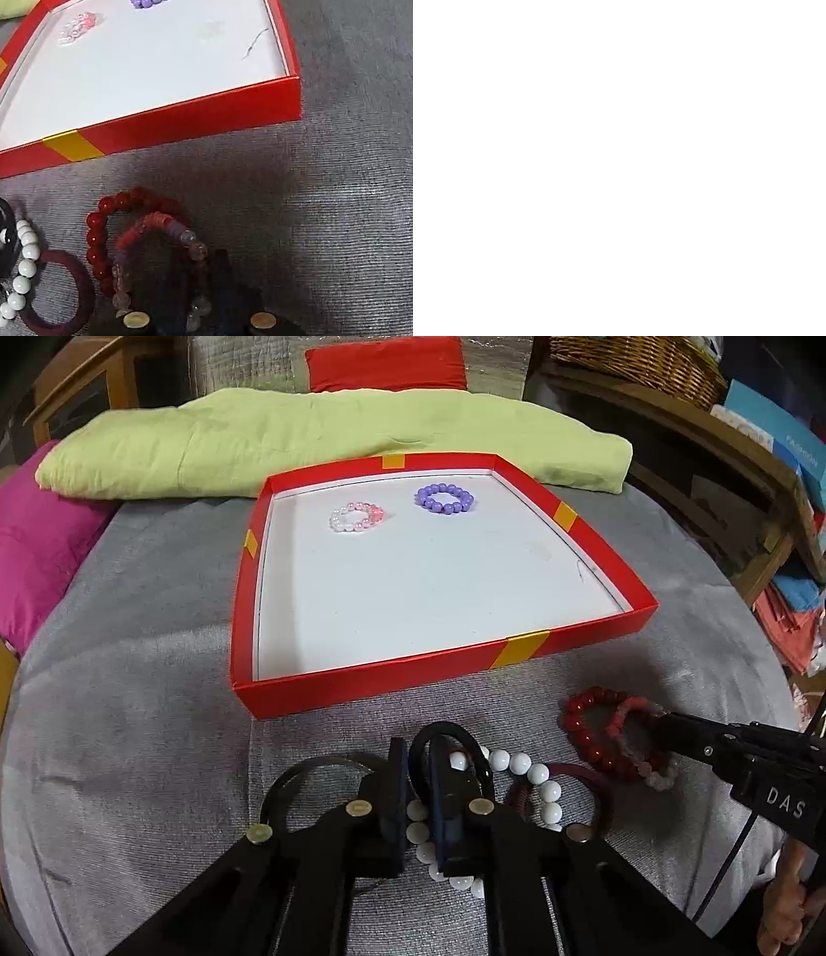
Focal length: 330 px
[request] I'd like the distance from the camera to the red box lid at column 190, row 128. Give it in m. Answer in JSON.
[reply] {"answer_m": 0.165}
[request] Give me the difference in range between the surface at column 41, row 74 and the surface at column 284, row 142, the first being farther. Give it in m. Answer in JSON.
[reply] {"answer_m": 0.108}
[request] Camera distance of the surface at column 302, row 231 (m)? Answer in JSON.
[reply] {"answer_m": 0.130}
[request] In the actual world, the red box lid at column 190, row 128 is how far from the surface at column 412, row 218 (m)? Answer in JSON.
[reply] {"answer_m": 0.116}
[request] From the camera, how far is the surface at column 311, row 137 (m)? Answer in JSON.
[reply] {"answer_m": 0.154}
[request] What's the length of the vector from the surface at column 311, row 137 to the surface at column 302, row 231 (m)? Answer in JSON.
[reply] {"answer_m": 0.049}
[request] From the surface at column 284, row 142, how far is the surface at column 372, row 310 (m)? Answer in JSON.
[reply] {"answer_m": 0.089}
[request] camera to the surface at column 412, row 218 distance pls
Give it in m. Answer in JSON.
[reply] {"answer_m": 0.118}
